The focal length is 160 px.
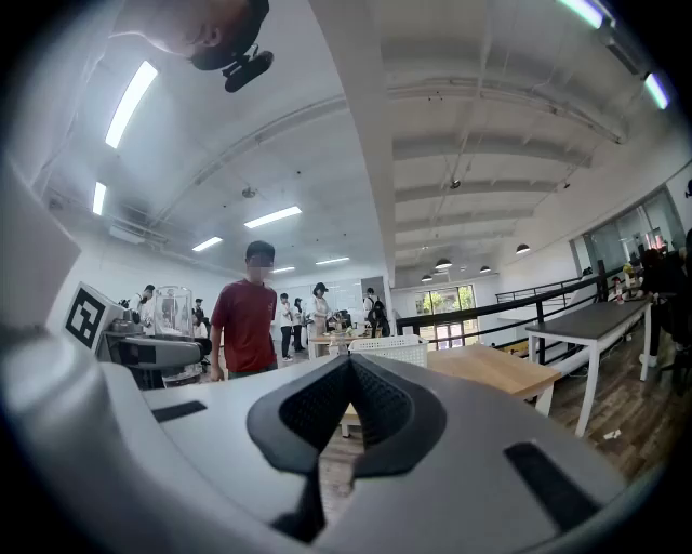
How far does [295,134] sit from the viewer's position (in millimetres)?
1905

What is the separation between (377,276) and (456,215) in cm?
340.0

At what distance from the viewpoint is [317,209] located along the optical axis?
3778mm

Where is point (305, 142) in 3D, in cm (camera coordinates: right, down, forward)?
(-68.9, -204.0, 206.6)

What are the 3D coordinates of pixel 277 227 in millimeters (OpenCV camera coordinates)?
(-2066, -1336, 4319)

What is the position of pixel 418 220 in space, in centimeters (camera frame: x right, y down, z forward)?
(212.7, -169.2, 470.7)

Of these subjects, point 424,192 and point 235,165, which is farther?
point 424,192

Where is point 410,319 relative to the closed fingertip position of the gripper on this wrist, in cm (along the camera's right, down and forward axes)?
(55.5, 35.7, 130.8)

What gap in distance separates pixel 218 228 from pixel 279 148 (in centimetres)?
325.3

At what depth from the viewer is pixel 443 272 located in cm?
635.9

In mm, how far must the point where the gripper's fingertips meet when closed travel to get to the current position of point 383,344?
850

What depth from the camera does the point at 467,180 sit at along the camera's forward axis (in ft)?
9.83

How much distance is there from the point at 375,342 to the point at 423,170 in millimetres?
3475

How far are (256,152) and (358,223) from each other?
313.3cm

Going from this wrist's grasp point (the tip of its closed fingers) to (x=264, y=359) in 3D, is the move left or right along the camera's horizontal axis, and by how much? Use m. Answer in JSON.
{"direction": "left", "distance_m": 0.569}

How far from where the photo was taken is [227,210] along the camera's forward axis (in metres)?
3.24

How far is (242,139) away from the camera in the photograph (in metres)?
1.62

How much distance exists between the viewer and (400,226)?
4843mm

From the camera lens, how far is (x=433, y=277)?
6449 millimetres

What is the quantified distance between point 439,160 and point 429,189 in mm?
948

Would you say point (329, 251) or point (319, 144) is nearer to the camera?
point (319, 144)

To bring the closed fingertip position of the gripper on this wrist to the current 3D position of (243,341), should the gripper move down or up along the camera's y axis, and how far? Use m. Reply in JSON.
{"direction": "down", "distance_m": 0.377}

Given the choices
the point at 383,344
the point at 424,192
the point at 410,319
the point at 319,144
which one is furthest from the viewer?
the point at 424,192

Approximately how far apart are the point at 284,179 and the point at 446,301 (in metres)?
6.73

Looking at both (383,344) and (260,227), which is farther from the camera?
(260,227)

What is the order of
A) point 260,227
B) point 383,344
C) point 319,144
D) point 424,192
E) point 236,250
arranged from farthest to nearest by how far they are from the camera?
point 236,250 > point 260,227 > point 424,192 > point 319,144 > point 383,344

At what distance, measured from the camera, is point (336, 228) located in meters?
4.80
